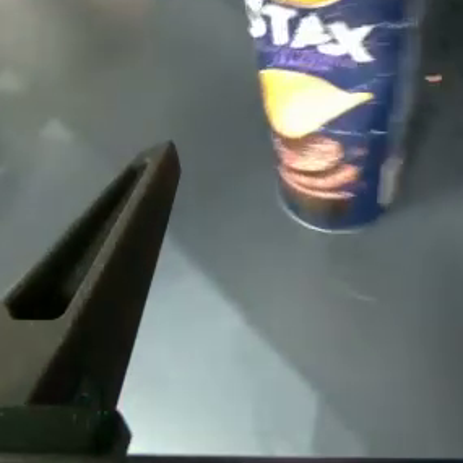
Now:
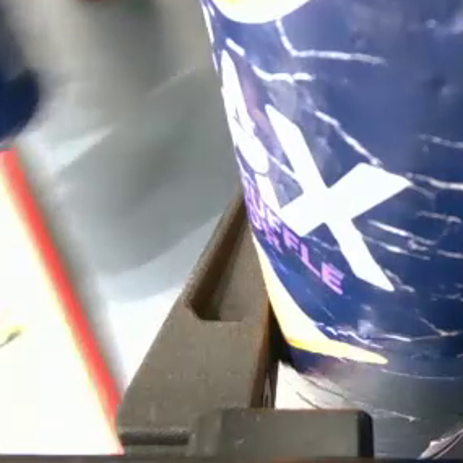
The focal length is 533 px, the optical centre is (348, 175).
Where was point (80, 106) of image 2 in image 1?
out of view
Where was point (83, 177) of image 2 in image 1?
out of view
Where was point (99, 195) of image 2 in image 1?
out of view
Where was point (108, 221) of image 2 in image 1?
out of view
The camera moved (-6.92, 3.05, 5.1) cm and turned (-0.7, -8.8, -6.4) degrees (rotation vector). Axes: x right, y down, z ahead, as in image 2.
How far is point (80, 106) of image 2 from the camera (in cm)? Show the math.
Same point in image 1: out of view, so can't triangulate
Depth by eye ≈ 27.1 cm
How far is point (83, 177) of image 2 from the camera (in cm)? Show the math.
Same point in image 1: out of view, so can't triangulate
Depth by eye ≈ 24.4 cm
